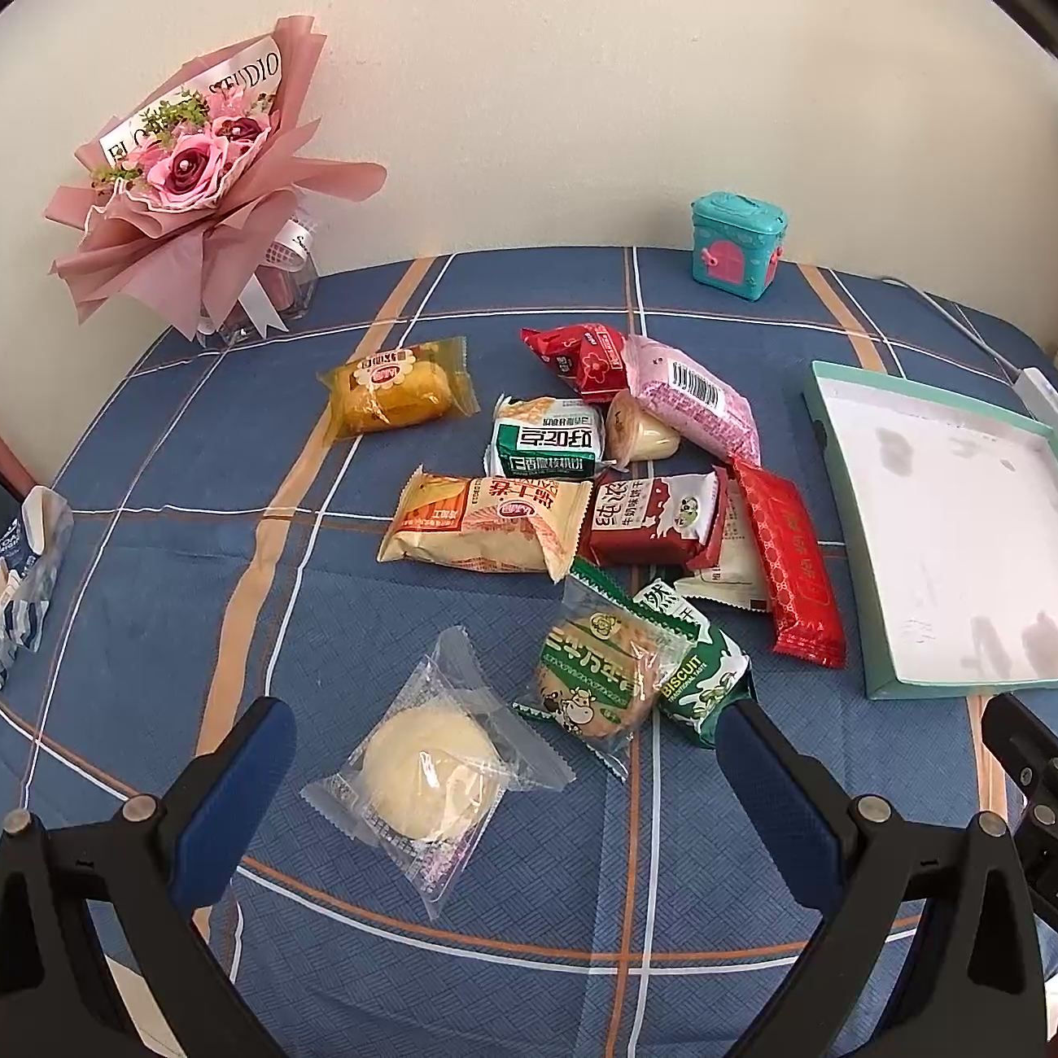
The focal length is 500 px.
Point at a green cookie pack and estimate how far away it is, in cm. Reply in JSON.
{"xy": [598, 672], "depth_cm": 19.2}
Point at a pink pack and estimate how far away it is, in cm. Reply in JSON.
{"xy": [696, 400], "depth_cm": 24.2}
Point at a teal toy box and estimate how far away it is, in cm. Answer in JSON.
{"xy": [736, 245], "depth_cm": 33.7}
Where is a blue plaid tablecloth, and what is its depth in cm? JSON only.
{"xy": [472, 961], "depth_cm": 16.0}
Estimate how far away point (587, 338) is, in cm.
29.2
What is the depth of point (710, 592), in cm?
22.5
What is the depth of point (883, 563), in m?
0.225
